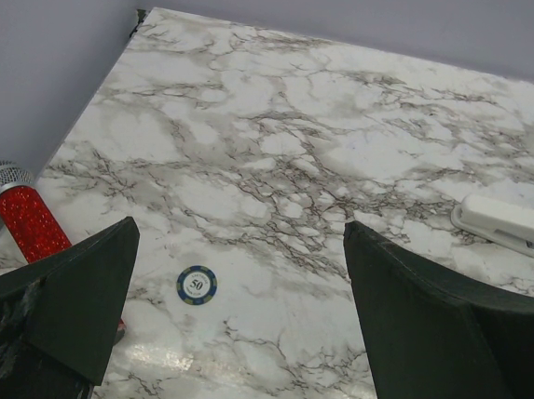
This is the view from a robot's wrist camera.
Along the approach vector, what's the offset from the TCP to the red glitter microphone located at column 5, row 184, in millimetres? 151 mm along the approach axis.
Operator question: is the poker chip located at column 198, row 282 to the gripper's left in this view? yes
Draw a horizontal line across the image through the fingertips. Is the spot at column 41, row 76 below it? No.
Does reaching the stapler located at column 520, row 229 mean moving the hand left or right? Easy: right.
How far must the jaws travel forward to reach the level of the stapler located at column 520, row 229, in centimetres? Approximately 12.9 cm.
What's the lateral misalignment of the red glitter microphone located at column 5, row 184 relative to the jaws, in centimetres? I'd say 24.4 cm left.
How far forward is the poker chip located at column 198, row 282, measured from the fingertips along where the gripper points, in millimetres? Approx. 78 mm.
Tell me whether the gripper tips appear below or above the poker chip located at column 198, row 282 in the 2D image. The gripper tips appear above the poker chip located at column 198, row 282 in the 2D image.
